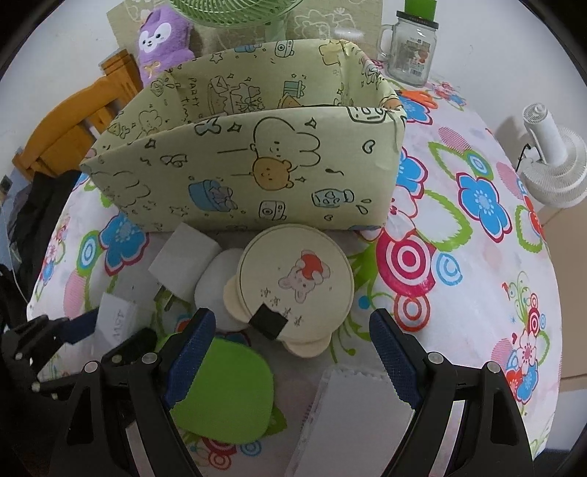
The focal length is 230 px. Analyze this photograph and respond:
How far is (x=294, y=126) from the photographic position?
8.2 centimetres

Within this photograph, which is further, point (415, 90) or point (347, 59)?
point (415, 90)

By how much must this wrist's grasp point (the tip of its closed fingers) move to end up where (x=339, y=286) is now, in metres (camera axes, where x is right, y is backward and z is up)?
(0.029, -0.009, 0.015)

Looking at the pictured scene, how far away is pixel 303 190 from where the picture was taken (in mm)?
120

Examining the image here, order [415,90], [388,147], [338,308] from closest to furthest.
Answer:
[388,147]
[338,308]
[415,90]

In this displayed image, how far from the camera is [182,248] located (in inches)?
5.78

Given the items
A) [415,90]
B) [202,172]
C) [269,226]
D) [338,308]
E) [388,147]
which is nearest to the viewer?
[388,147]

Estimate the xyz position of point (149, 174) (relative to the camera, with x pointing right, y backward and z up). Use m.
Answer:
(-0.082, -0.105, 0.044)

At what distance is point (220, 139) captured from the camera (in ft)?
0.29

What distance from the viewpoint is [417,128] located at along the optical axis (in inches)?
8.61

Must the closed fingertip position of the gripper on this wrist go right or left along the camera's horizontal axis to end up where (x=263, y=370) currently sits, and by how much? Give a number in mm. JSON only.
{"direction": "left", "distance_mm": 19}

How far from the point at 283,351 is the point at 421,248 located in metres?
0.13

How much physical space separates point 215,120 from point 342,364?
15.2 cm

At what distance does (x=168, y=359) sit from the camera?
7.0cm

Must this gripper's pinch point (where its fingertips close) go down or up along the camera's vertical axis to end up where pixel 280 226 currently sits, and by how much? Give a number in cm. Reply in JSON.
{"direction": "up", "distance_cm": 5.2}

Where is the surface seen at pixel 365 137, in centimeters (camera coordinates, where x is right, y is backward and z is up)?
(3.1, -8.4, 4.8)

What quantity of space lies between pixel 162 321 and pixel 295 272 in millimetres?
112

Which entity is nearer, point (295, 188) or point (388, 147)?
point (388, 147)

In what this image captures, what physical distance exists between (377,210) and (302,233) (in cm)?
5.0

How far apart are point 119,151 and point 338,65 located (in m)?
0.20

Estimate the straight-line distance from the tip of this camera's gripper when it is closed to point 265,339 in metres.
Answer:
0.03

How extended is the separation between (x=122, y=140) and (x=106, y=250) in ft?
0.40

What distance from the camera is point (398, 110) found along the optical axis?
77 millimetres

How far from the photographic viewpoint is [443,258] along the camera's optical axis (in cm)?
15.1

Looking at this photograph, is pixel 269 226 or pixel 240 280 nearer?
pixel 240 280

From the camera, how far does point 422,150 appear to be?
0.20m

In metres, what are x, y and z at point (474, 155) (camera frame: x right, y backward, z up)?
(0.235, -0.200, 0.123)
